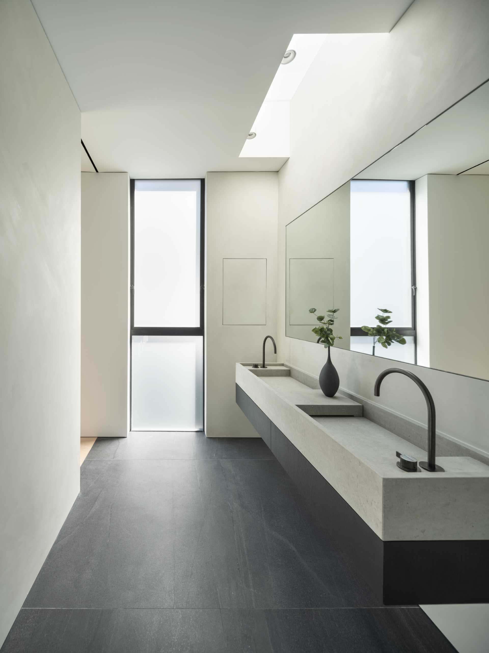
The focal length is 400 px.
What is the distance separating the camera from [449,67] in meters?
1.54

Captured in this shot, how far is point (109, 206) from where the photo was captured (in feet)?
14.0

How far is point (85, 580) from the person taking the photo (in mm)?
1999

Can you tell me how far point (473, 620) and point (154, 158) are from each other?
4.00m

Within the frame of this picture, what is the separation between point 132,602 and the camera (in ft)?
6.07

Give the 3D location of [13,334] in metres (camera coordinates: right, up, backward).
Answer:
(-0.97, -0.03, -1.69)

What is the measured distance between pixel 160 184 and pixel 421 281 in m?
3.63

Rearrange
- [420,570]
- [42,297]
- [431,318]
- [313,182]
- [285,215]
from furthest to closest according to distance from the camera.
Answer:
[285,215] → [313,182] → [42,297] → [431,318] → [420,570]

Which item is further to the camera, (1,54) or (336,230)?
(336,230)

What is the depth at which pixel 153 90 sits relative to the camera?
265cm

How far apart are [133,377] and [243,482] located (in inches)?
75.3

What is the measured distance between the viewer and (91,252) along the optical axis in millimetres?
4281

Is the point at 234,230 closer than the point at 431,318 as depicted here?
No

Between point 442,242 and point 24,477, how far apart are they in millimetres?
2026

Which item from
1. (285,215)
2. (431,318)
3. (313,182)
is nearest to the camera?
(431,318)

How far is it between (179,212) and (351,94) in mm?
2520

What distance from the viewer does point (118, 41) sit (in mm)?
2174

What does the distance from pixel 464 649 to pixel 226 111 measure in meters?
3.28

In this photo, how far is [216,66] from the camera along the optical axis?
241cm

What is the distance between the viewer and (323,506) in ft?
5.74

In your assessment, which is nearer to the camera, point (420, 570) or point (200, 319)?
point (420, 570)

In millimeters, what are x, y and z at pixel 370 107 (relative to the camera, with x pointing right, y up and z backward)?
(686, 1193, -2199)

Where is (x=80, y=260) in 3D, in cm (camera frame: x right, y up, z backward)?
(-151, 61, -373)
